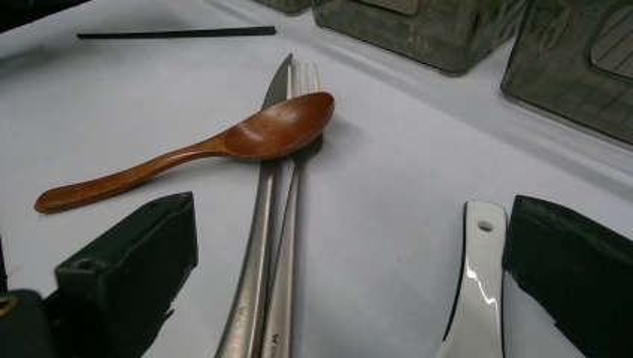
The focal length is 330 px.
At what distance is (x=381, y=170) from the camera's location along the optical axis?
0.17m

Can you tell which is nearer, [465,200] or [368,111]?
[465,200]

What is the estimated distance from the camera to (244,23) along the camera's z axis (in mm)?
320

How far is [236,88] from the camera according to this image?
0.801ft

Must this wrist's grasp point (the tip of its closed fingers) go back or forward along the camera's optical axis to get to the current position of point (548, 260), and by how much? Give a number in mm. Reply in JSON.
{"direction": "back", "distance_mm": 43}

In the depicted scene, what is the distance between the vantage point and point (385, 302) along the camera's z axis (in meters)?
0.13

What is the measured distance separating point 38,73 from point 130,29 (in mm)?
102

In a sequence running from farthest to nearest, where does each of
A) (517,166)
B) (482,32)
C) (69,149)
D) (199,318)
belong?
1. (69,149)
2. (482,32)
3. (517,166)
4. (199,318)

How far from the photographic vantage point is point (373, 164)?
6.85 inches

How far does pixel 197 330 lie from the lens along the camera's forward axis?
0.430 feet

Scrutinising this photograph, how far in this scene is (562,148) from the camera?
0.16 meters

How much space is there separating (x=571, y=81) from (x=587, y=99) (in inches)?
0.46

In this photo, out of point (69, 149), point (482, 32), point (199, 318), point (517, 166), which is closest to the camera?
point (199, 318)

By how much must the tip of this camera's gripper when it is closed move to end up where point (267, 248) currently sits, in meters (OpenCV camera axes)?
(-0.031, 0.025, 0.034)

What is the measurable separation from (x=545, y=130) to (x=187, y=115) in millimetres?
223

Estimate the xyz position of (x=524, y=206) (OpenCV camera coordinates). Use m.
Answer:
(0.048, 0.006, 0.075)

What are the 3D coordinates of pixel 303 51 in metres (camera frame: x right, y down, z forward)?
(-0.010, -0.104, 0.263)

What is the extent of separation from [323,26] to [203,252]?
0.22 metres

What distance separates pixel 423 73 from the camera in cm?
21.9

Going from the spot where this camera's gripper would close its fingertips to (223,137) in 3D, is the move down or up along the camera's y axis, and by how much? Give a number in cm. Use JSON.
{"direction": "up", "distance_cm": 3.0}

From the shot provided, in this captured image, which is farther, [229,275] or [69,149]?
[69,149]

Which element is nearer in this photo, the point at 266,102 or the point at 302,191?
the point at 302,191

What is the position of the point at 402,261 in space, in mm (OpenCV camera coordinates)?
(36, 35, 137)

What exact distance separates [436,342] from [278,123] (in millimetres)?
127

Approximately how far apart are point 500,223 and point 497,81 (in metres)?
0.11

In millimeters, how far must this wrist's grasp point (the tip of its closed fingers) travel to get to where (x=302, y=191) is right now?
60

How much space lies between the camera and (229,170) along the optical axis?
18.8 centimetres
